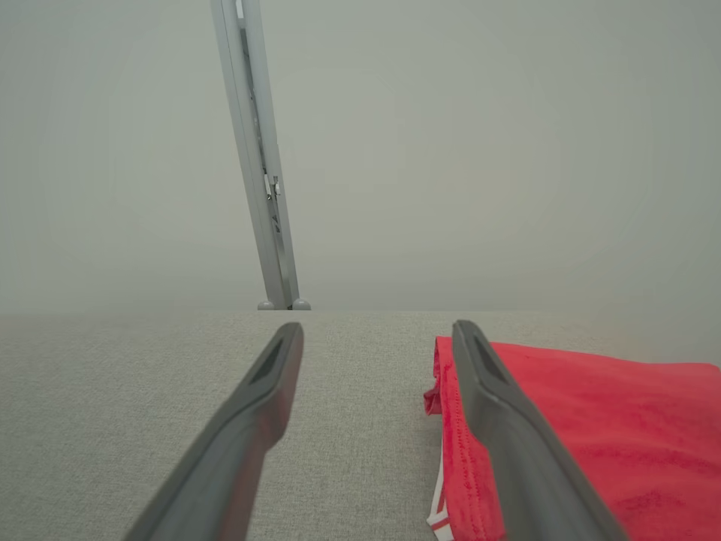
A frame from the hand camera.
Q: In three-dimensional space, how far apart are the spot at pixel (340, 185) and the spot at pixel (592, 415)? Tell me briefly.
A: ~59.4 centimeters
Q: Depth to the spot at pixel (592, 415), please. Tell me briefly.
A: 22.1 centimeters or so.
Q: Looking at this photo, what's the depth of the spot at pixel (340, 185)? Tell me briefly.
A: It's 72.6 centimeters away.
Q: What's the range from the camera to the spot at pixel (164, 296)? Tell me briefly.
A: 86.4 centimeters, roughly.
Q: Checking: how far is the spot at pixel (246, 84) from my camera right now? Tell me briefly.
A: It's about 69.1 centimeters away.
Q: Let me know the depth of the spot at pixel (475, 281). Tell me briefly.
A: Maybe 75.3 centimeters.
